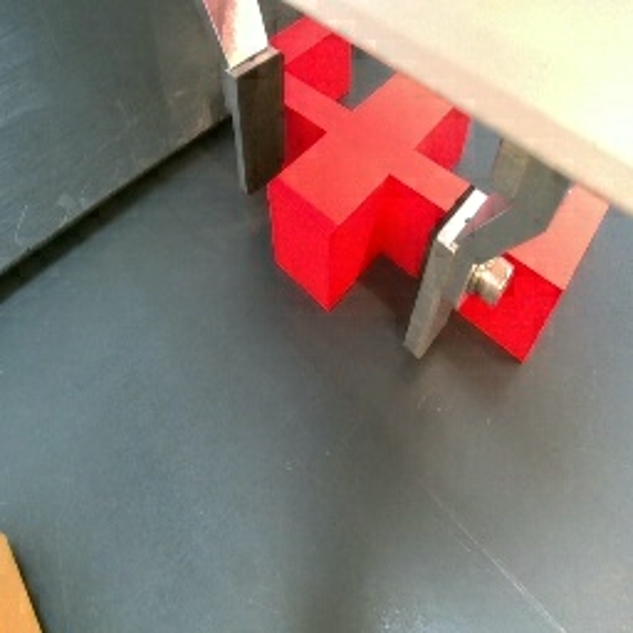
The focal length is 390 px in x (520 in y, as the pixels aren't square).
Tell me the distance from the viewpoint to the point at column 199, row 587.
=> 106 millimetres
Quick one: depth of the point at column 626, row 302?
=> 146 millimetres
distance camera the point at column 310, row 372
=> 137 millimetres
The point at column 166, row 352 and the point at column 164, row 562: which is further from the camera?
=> The point at column 166, row 352
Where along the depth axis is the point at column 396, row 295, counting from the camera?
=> 152 millimetres
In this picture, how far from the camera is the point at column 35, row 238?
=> 157 millimetres
